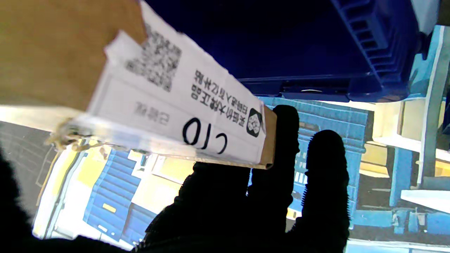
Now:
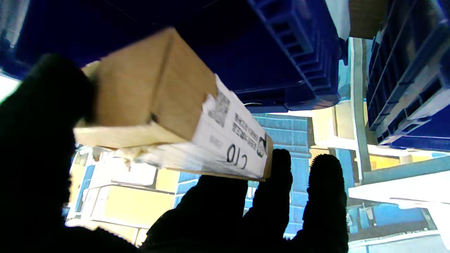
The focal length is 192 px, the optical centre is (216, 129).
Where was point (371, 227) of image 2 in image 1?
[419, 233]
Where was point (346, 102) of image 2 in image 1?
[419, 99]
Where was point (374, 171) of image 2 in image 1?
[437, 178]
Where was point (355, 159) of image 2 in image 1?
[416, 162]
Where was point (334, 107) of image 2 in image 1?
[403, 103]
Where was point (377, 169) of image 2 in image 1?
[442, 176]
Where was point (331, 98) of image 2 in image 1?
[399, 93]
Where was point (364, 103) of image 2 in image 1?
[442, 102]
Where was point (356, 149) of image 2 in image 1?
[420, 151]
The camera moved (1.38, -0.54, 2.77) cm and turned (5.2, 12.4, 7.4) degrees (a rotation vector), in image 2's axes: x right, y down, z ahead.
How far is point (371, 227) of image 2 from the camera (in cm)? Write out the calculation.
Same point in image 1: (419, 233)
Lens distortion: too large to triangulate
Depth by eye ≈ 24.6 cm
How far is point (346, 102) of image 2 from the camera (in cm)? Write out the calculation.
Same point in image 1: (419, 99)
Lens distortion: too large to triangulate
Depth by eye ≈ 30.8 cm
